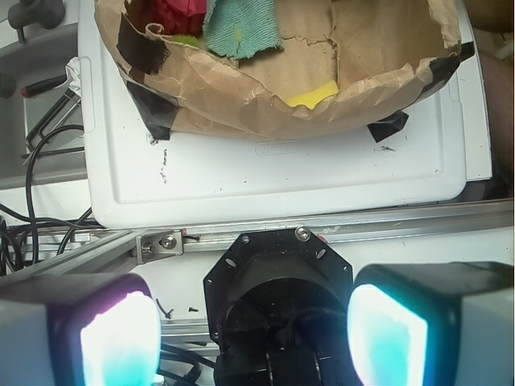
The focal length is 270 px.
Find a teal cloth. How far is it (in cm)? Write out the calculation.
Location: (241, 28)
Edges: (203, 30), (278, 30)
Size in pixels = 278 - 203 = 75 px
Actual size ≈ 7.3 cm
Depth = focal length × actual size / size in pixels = 270 × 7.3 / 75 = 26.3 cm
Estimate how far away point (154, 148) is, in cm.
29.5
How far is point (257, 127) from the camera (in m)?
0.178
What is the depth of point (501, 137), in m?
0.286
